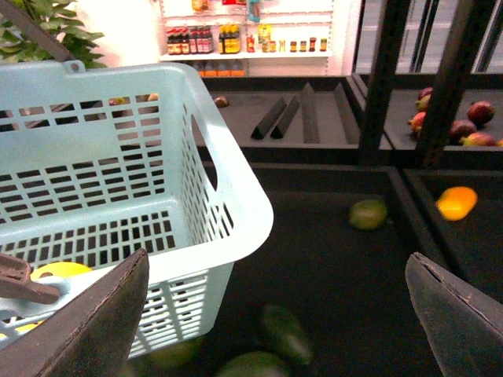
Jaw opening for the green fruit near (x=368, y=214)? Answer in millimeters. I'd say 85 mm.
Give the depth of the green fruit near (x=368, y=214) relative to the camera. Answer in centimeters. Maybe 69.8 cm.
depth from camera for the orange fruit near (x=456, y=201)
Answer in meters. Approximately 0.729 m.
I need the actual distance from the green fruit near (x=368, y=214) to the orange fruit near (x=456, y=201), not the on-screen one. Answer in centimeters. I'd say 22.4 cm.
